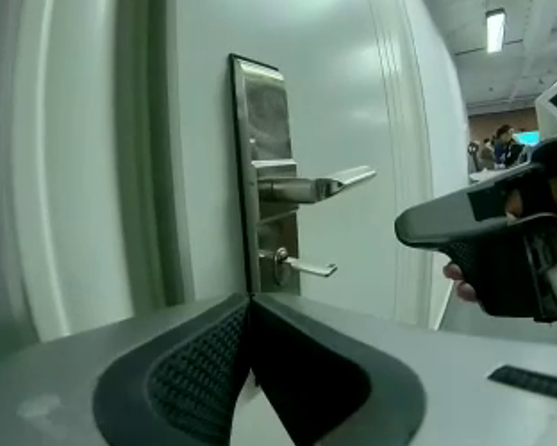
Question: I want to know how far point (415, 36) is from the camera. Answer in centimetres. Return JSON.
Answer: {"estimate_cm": 90}

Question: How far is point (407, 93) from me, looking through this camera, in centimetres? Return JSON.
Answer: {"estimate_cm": 75}

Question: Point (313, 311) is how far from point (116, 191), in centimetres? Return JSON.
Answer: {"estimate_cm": 15}

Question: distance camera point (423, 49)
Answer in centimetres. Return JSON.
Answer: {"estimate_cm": 105}

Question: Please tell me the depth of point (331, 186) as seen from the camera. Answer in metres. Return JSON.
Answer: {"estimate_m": 0.23}

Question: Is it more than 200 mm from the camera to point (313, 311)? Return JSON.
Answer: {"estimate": false}

